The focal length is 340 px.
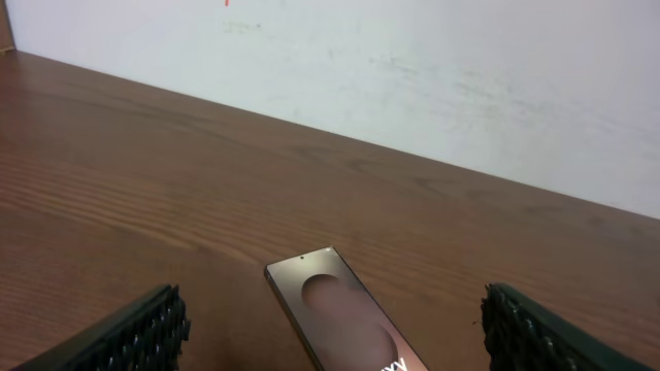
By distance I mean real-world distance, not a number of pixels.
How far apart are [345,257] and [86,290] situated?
22.5 cm

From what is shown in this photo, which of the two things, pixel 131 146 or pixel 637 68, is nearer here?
pixel 131 146

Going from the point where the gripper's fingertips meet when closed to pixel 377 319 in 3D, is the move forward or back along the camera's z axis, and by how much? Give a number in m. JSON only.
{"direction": "forward", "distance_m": 0.189}

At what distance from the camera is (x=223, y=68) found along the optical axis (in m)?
0.568

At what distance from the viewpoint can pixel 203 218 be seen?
0.346m

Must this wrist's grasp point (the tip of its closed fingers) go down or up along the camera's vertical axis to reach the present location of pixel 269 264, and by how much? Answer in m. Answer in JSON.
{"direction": "down", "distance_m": 0.038}

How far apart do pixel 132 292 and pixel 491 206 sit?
496 mm

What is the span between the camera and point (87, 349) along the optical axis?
0.198ft

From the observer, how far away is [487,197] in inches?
21.97

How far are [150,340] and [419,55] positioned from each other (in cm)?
56.2

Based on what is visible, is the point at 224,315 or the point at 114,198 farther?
the point at 114,198

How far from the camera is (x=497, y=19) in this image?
0.511 metres

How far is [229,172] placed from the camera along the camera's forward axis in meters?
0.427

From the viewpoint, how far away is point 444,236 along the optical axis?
1.412ft

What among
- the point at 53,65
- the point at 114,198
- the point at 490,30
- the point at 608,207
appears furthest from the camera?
the point at 608,207

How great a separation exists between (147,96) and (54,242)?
342 millimetres

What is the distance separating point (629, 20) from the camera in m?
0.506

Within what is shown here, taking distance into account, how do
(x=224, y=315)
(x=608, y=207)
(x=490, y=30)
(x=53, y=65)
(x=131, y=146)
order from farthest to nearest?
(x=608, y=207), (x=53, y=65), (x=490, y=30), (x=131, y=146), (x=224, y=315)

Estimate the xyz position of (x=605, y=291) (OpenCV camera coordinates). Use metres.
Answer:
(0.348, 0.134, 0.422)

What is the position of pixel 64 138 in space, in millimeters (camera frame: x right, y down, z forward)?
(-322, -57, 398)

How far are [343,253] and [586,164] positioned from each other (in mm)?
552

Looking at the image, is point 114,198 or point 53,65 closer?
point 114,198

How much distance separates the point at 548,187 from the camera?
656 mm

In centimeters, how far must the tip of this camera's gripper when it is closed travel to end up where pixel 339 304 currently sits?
20.4

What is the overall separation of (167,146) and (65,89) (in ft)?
0.710

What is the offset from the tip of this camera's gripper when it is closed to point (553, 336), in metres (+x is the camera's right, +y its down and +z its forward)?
(0.049, -0.001, -0.024)

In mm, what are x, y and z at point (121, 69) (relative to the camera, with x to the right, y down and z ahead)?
(-367, -203, 576)
